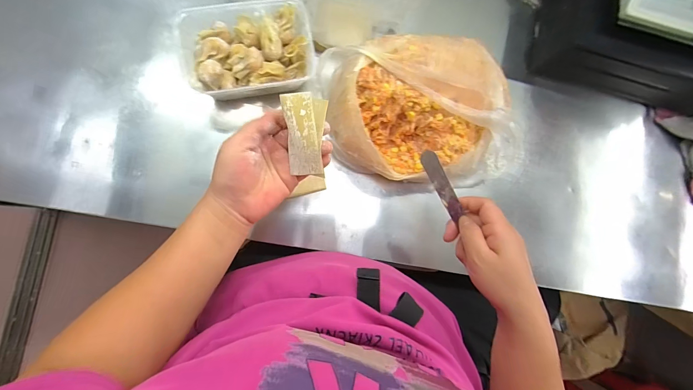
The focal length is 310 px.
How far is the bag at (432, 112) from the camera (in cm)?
41.7
